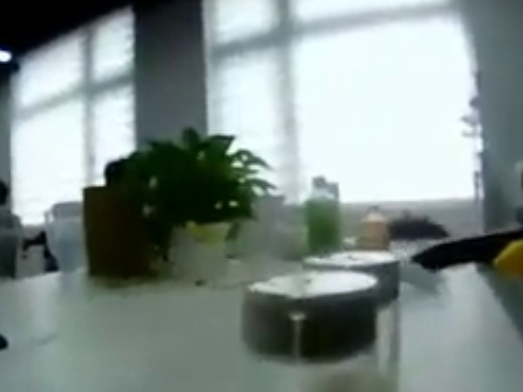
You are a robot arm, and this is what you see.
Measure how far the small shaker bottle located at (312, 369) and the potted plant located at (193, 185) are from each other. Use inches.
36.3
Can the hand, opened 20 inches, get around the potted plant located at (193, 185)?
Yes.
Please tell me the depth of the potted plant located at (193, 185) as seen from the camera. Use inches.
41.2
How far does the small shaker bottle located at (312, 369) lie from the point of view of this shot? Use inches.
6.1
